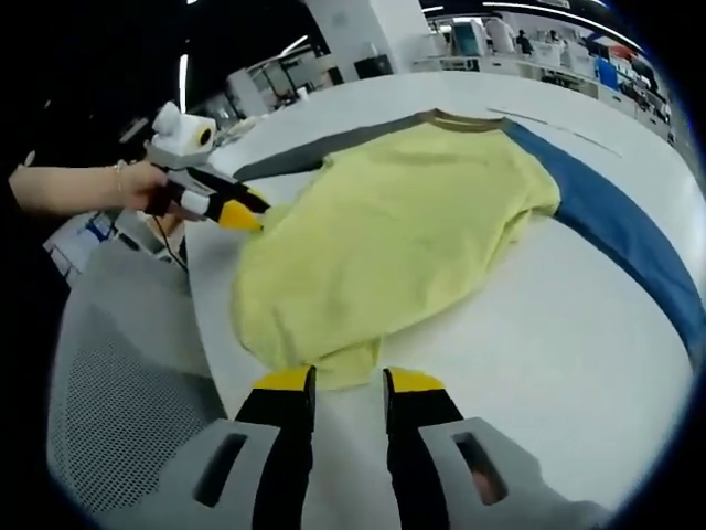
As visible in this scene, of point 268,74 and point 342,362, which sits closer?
point 342,362

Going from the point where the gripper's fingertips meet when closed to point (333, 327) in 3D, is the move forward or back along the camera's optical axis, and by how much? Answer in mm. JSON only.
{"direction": "forward", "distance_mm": 26}

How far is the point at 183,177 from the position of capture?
0.203 meters

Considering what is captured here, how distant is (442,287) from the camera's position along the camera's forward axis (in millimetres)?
141

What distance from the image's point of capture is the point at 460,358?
0.113 metres

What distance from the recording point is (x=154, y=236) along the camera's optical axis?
3.132 feet

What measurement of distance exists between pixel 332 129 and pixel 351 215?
13.54 inches

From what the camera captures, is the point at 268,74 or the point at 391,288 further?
the point at 268,74

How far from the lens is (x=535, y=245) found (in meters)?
0.133

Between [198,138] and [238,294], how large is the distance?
0.614 ft

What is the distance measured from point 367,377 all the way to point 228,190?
0.266 metres

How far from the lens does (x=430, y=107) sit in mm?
377

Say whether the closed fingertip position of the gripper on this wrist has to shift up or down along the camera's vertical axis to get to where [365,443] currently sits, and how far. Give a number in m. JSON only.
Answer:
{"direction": "down", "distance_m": 0.041}

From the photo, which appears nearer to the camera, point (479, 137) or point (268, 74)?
point (479, 137)

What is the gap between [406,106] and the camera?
42.1 centimetres

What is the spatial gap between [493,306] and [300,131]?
61.3 cm

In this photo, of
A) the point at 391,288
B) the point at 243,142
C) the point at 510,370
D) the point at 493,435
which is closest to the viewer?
the point at 493,435

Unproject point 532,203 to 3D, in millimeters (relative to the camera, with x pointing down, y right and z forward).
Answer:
(-52, 153, 145)

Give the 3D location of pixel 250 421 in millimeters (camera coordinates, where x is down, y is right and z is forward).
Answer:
(52, -33, 61)

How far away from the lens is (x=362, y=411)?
113 millimetres

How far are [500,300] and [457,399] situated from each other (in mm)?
66

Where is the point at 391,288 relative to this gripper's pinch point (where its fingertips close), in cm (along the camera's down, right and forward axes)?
(-4.0, 1.7, 2.8)

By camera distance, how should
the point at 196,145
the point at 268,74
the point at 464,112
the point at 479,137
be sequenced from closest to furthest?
1. the point at 196,145
2. the point at 479,137
3. the point at 464,112
4. the point at 268,74

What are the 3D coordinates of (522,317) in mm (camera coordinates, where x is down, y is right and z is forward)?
(31, 105, 110)

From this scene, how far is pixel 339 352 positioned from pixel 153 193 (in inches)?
10.99

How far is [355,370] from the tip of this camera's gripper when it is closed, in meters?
0.010

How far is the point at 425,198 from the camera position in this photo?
200mm
